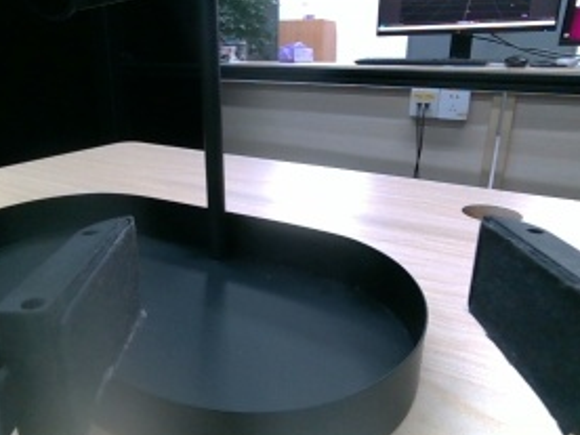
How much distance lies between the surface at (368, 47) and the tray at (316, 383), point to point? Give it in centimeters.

194 cm or so.

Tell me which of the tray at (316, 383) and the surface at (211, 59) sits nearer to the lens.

Closer: the tray at (316, 383)

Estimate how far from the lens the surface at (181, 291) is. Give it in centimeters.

27 cm from the camera.

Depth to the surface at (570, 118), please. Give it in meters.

1.21 m from the camera.

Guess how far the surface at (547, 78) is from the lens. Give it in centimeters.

I'd estimate 117 cm.

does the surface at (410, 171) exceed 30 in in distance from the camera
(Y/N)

Y

